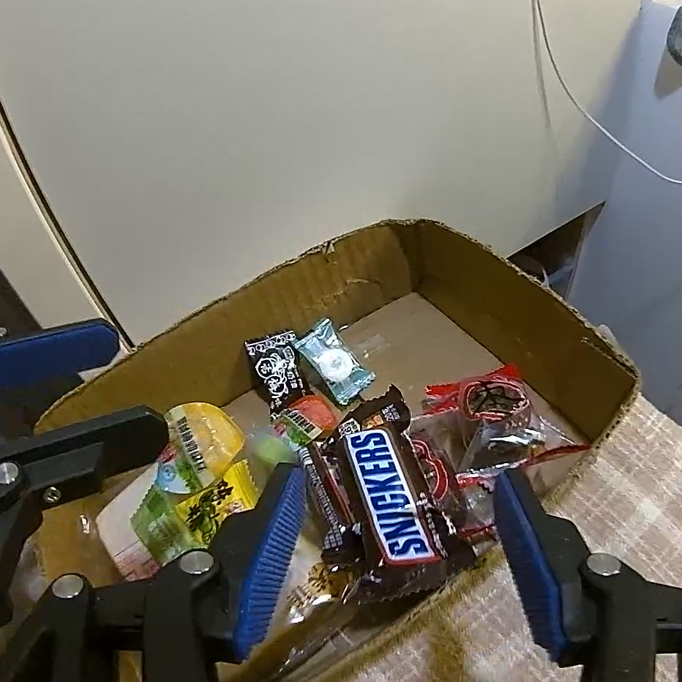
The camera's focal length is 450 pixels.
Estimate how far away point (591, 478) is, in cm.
21.6
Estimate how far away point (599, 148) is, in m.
0.512
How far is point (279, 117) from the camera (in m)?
0.254
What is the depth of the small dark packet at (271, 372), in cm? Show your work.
Physical size ~ 2.6 cm
Edges: (253, 378), (297, 366)
Apparent size = sqrt((297 - 253)**2 + (378 - 366)**2) = 46 px
Depth = focal length * physical size / apparent size = 450 * 2.6 / 46 = 25.4 cm
